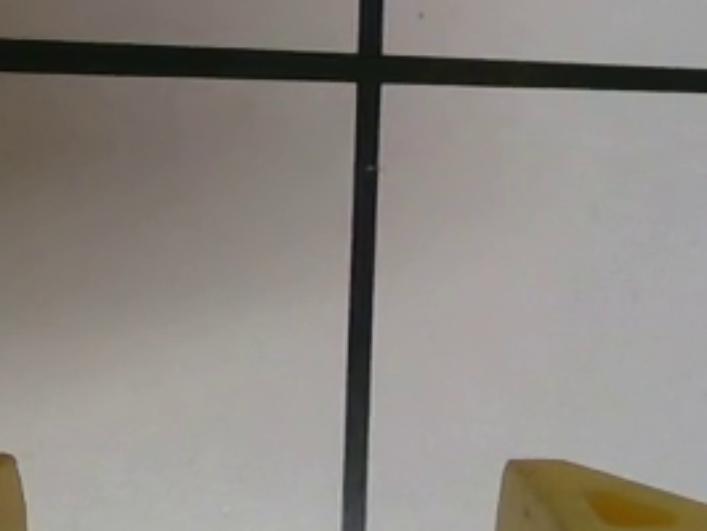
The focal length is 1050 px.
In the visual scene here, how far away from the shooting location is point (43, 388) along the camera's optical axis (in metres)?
0.126

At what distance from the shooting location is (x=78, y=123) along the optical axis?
123 mm

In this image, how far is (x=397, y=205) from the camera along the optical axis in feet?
0.486

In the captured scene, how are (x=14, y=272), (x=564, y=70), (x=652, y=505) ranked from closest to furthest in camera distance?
(x=652, y=505), (x=14, y=272), (x=564, y=70)

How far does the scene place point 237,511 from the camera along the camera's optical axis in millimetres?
143

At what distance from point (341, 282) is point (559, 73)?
0.047 m

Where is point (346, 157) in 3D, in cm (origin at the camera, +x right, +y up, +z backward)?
(-0.1, 1.5, -14.3)

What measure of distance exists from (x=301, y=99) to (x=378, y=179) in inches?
0.65

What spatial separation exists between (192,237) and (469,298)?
4.5 centimetres

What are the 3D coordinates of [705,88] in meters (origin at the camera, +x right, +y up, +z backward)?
(0.057, 0.029, -0.176)

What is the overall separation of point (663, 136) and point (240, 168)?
0.074m

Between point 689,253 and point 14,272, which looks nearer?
point 14,272

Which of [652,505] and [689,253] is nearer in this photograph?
[652,505]

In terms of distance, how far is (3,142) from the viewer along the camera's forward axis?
0.389 feet

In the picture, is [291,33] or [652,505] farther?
[291,33]

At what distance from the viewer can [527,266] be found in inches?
6.37

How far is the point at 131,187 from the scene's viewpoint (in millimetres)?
128

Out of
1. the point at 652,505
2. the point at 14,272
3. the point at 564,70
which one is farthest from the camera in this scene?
the point at 564,70

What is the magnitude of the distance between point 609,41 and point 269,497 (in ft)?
0.278

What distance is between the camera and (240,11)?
0.430 ft

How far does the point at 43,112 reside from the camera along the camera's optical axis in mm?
120

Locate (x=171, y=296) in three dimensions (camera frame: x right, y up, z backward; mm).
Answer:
(-23, -4, -133)

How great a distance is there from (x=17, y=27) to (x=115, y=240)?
2.8 cm
